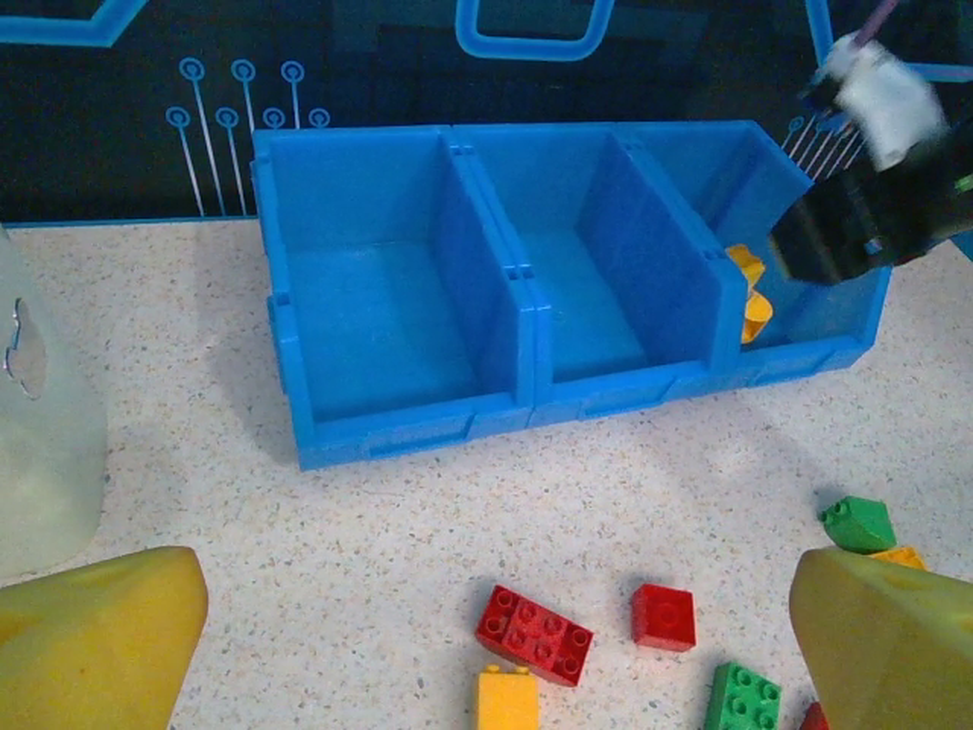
the red lego located at (519,630) long side:
6.2 centimeters
the red lego located at (519,630) breadth:
3.2 centimeters
the blue bin located at (400,303) - width:
15.0 centimeters
dist the blue bin located at (400,303) to the red lego located at (519,630):
27.4 centimeters
